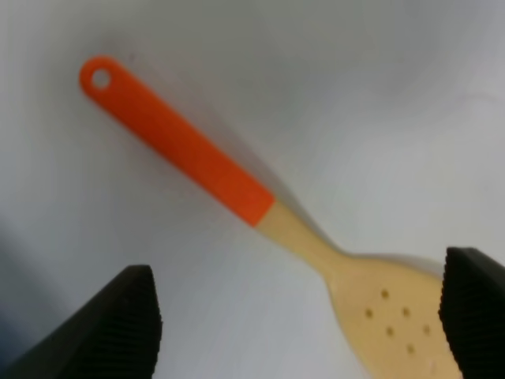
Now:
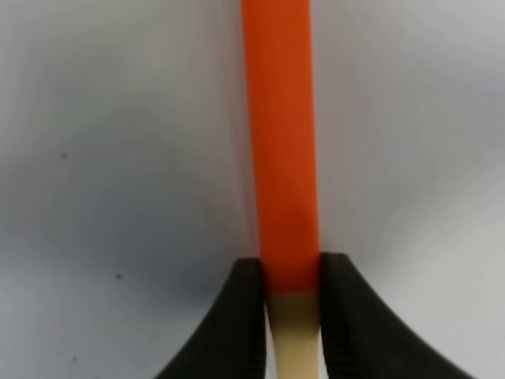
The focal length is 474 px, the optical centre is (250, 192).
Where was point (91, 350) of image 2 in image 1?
[120, 203]
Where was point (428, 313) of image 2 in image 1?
[353, 208]
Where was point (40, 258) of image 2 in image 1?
[92, 134]
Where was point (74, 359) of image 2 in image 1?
[107, 208]
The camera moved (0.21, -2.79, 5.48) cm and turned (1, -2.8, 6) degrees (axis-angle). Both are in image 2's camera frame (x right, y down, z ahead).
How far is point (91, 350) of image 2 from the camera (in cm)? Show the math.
Same point in image 1: (120, 203)
Lens distortion: small
Without the rotation = (120, 203) rotated by (-1, 2.8, -6) degrees = (147, 223)
Shift in y = 223 - 350 = -127 px
Pixels from centre = 223 - 192 = 31 px
Depth = (focal length * move down - pixels from centre * move ahead) / shift = (474 * (-2.79) - 31 * 5.48) / (-127) = (-1322.46 - 169.88) / (-127) = -1492.34 / (-127) = 11.8 cm
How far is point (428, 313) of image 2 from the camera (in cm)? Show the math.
Same point in image 1: (353, 208)
Lens distortion: small
Without the rotation = (353, 208) rotated by (-1, 2.8, -6) degrees = (379, 204)
Shift in y = 204 - 313 = -109 px
Pixels from centre = 204 - 192 = 12 px
Depth = (focal length * move down - pixels from centre * move ahead) / shift = (474 * (-2.79) - 12 * 5.48) / (-109) = (-1322.46 - 65.76) / (-109) = -1388.22 / (-109) = 12.7 cm
